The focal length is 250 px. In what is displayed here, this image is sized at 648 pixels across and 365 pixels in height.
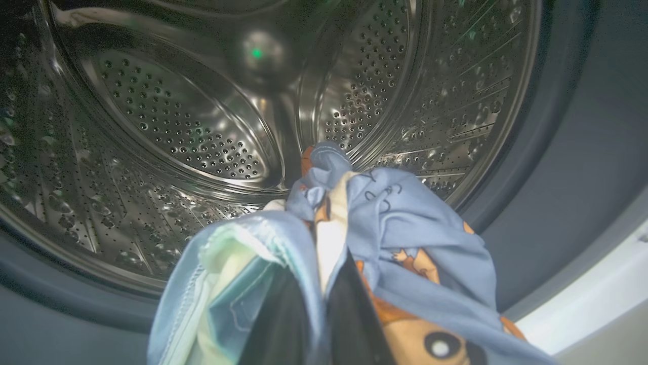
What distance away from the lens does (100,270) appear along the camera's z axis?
16.0 centimetres

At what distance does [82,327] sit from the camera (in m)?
0.133

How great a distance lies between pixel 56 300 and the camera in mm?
126

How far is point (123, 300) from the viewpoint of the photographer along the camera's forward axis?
16.3 centimetres

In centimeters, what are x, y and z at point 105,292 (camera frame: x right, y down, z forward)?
(-14.1, 6.2, 15.5)

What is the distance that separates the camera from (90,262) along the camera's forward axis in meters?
0.156

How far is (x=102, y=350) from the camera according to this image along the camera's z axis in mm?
135

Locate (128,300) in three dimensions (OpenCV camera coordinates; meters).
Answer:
(-0.134, 0.070, 0.165)

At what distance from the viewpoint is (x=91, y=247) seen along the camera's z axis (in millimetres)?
163

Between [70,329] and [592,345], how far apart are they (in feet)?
1.157

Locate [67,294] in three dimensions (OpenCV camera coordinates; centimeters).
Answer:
(-14.5, 5.5, 13.3)

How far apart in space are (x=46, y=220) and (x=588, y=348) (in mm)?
386

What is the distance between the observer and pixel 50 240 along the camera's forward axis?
136mm

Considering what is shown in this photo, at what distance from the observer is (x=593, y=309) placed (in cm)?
17.0
